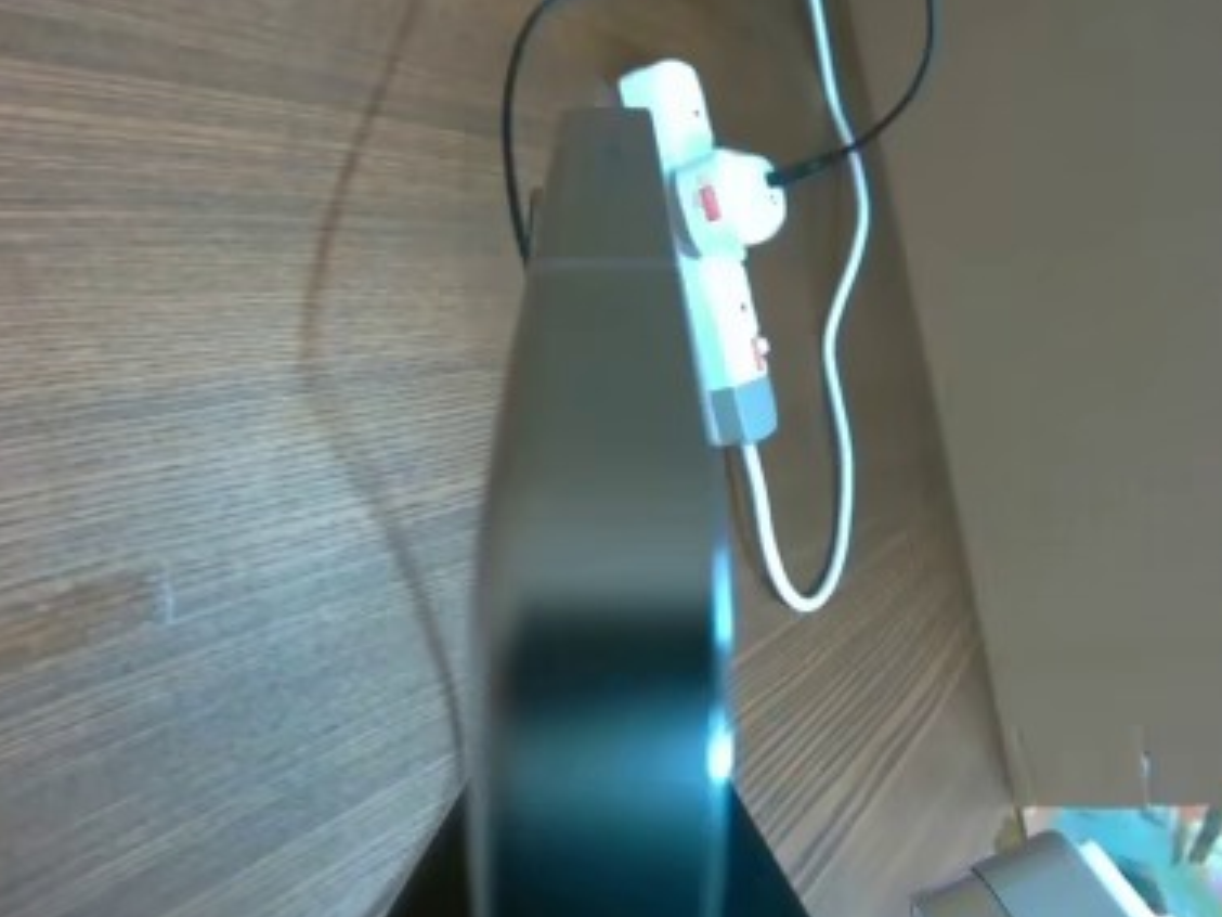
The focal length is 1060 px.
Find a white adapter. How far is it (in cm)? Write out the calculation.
Location: (729, 209)
Endpoints: (681, 63), (775, 428)
Size in the image = sqrt((775 - 681)^2 + (428 - 63)^2) = 377 px
Actual size ≈ 19.9 cm
Distance = focal length * actual size / size in the image = 1060 * 19.9 / 377 = 56.0 cm
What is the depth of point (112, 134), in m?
0.303
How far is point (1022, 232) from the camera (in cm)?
85.1
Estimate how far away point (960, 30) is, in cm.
86.3
